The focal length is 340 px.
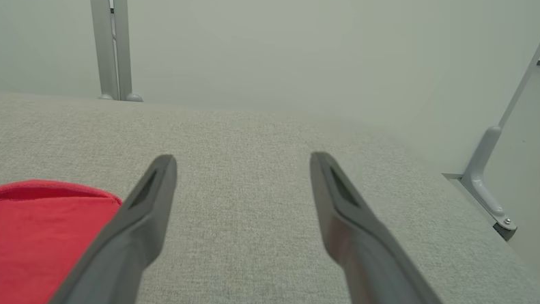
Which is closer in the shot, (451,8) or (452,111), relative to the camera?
(451,8)

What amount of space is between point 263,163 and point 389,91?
0.60m

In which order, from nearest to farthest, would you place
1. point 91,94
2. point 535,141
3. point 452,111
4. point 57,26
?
point 57,26 < point 91,94 < point 452,111 < point 535,141

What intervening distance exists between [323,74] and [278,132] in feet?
1.38

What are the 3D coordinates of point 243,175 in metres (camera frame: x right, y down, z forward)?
(-0.027, 0.025, 0.349)

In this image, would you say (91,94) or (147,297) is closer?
(147,297)

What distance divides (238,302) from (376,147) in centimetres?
30.9

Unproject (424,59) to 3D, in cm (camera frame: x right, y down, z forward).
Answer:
(36.9, -22.1, 83.8)

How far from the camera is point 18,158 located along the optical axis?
1.001 ft

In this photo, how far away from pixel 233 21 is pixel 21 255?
66.0cm

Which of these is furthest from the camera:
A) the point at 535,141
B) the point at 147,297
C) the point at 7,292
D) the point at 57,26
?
the point at 535,141

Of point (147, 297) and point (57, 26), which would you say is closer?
point (147, 297)

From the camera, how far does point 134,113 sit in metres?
0.43

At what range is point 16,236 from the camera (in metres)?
0.18

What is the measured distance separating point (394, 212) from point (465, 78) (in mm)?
686

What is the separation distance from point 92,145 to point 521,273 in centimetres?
42.4

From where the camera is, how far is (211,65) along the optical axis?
779 millimetres

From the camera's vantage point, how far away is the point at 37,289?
0.17 metres

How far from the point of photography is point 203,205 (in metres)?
0.30

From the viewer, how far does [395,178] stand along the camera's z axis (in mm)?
405

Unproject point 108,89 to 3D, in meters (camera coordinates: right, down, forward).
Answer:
(-0.392, -0.151, 0.775)

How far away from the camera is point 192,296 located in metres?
0.23

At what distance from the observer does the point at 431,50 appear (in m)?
0.83
